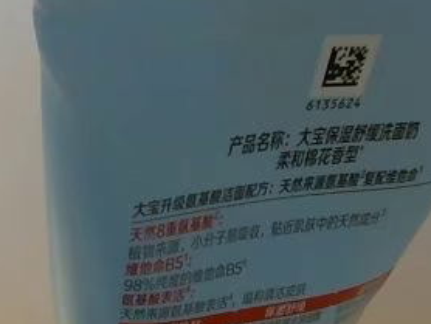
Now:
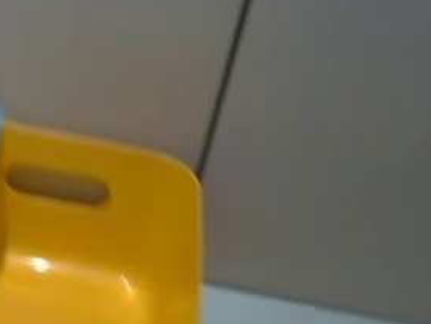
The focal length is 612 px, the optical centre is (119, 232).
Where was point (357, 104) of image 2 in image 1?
out of view
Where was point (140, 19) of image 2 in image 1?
out of view
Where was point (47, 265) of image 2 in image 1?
out of view
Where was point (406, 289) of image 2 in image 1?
out of view
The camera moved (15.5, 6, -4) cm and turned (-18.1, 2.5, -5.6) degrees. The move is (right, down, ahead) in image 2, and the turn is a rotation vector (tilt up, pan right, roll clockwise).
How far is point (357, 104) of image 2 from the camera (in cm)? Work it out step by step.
Same point in image 1: out of view, so can't triangulate
Depth by eye ≈ 39.5 cm
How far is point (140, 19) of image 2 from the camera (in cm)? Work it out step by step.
Same point in image 1: out of view, so can't triangulate
Depth by eye ≈ 38.1 cm
